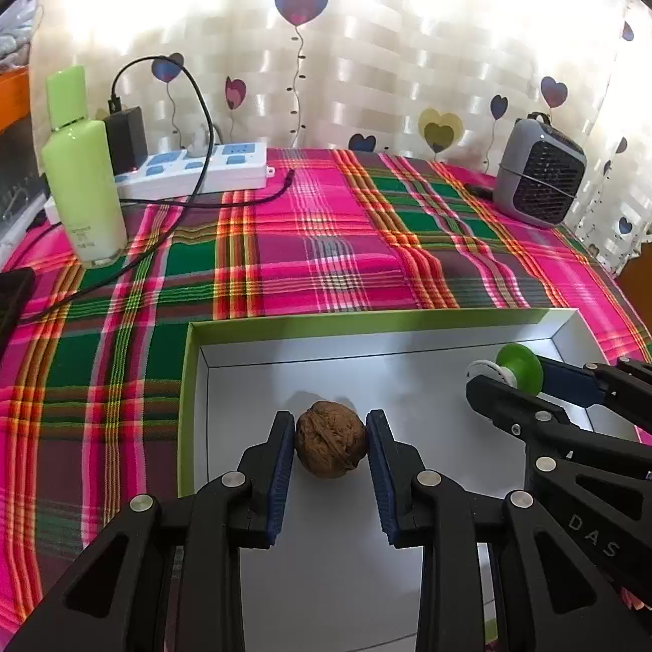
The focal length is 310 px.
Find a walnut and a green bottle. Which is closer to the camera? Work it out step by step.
Walnut: pixel (330, 435), depth ≈ 10.9 cm
Green bottle: pixel (94, 220), depth ≈ 15.4 cm
Compare the depths: 10.9 < 15.4
Answer: walnut
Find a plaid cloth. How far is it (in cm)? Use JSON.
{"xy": [367, 231], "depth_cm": 23.7}
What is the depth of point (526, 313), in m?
0.157
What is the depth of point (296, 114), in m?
0.325
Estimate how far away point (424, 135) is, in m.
0.391
